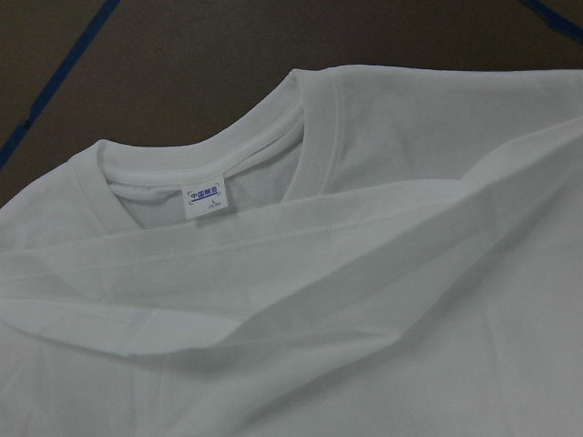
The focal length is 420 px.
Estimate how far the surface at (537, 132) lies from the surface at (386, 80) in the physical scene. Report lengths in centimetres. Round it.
9 centimetres.

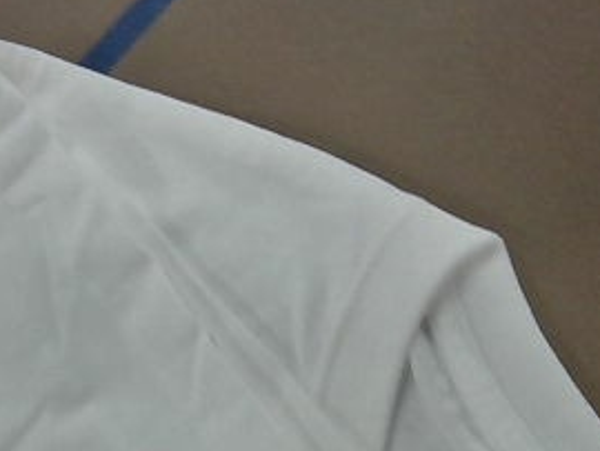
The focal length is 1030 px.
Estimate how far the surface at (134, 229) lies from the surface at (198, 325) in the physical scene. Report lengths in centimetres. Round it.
4 centimetres.

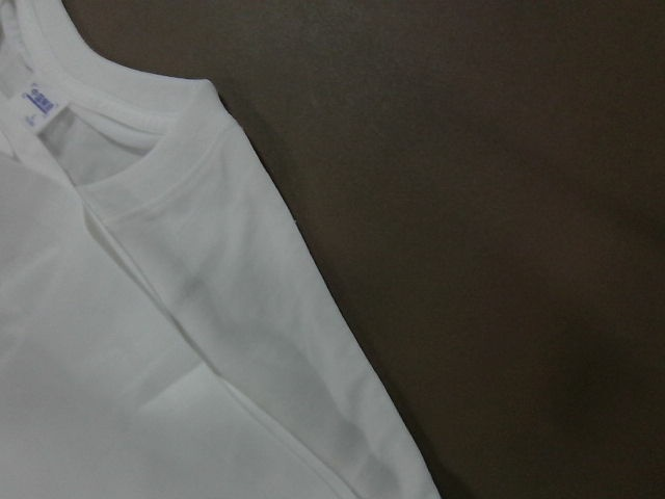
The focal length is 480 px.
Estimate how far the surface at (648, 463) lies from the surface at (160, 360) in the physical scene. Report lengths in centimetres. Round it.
18 centimetres.

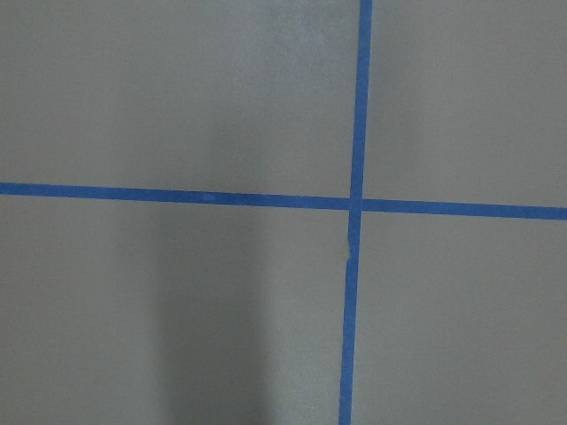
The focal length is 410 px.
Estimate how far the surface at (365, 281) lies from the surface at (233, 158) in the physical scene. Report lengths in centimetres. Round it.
15 centimetres.

